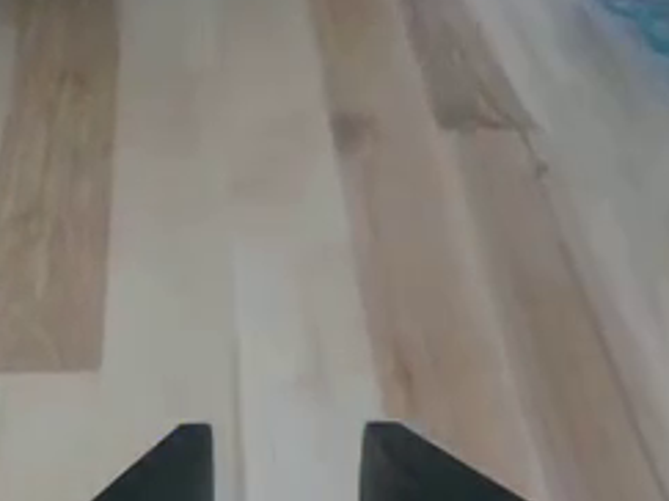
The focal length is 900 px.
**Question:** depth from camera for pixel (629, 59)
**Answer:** 42.2cm or so.

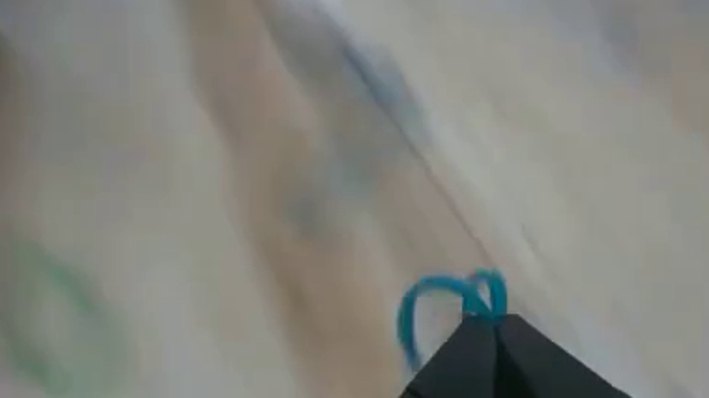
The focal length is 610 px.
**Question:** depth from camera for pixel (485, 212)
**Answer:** 23.0cm or so.

